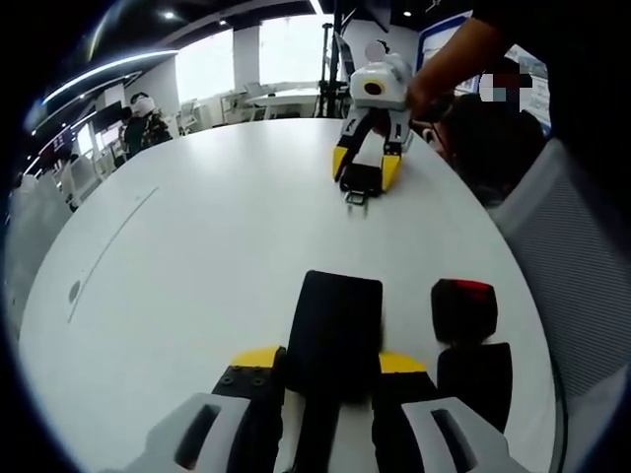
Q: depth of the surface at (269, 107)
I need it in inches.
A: The surface at (269, 107) sits about 64.7 inches away.
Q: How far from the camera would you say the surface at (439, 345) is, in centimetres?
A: Approximately 12.9 centimetres.
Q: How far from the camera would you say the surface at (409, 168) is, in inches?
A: Roughly 12.9 inches.
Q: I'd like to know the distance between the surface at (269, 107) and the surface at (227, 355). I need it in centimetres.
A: About 217.0 centimetres.
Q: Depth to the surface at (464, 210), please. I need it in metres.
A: The surface at (464, 210) sits about 0.250 metres away.
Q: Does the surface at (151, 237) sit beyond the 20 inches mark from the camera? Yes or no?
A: No.
